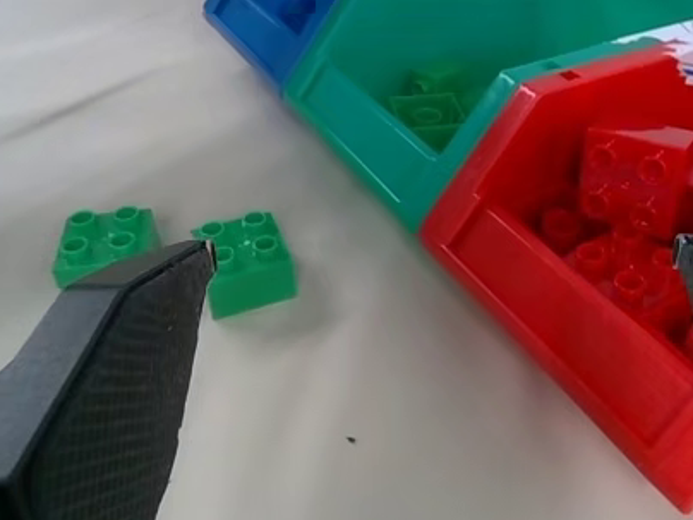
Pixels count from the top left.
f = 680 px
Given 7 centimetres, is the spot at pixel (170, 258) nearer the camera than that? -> no
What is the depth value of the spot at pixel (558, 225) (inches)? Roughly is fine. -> about 9 inches
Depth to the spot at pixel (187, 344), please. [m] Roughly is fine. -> about 0.09 metres
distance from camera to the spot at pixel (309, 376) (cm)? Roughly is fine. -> about 23 centimetres
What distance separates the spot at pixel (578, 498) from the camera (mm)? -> about 199 millimetres
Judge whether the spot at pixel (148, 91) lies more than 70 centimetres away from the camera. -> no
